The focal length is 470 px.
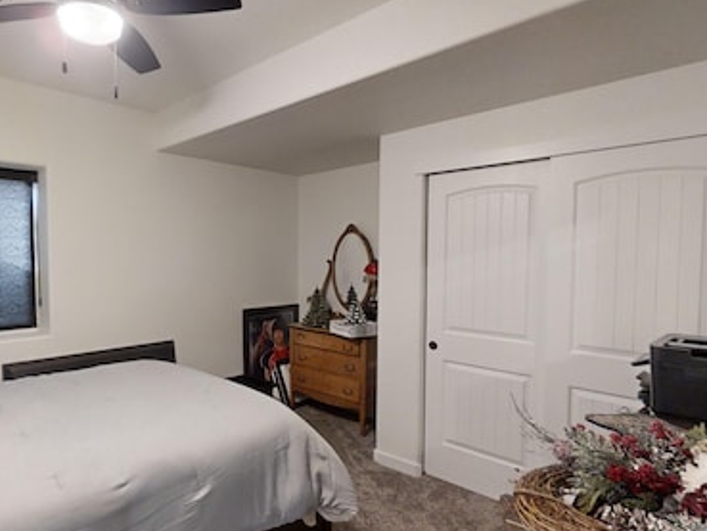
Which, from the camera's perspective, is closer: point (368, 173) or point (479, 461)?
point (479, 461)

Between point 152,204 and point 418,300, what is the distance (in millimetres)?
2069

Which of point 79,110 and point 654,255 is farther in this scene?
point 79,110

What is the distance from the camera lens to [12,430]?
1.52 metres

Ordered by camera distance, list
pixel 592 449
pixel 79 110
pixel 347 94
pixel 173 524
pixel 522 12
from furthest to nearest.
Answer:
pixel 79 110 → pixel 347 94 → pixel 522 12 → pixel 173 524 → pixel 592 449

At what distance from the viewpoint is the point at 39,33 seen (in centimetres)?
209

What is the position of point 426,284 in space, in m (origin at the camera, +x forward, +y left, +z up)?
(3.10, -0.42, -0.12)

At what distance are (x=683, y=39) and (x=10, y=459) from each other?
2.84 m

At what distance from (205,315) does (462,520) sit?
2.35 meters

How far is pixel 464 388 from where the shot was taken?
298 centimetres

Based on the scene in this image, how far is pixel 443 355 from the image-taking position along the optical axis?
10.00 ft

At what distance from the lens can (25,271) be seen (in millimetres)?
2798

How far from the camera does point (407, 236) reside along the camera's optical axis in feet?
10.2

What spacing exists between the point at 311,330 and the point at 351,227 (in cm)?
100

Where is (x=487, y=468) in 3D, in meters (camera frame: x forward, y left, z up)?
(2.88, -0.73, -1.17)

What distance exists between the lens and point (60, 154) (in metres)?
2.79

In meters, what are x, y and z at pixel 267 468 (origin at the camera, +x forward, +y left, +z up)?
(1.81, 0.35, -0.81)

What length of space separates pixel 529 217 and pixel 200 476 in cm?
213

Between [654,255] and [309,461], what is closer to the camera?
[309,461]

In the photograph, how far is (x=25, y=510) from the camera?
3.76 ft

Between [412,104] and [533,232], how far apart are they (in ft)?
3.07

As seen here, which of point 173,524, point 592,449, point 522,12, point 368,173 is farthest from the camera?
point 368,173

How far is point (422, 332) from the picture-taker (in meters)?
3.10
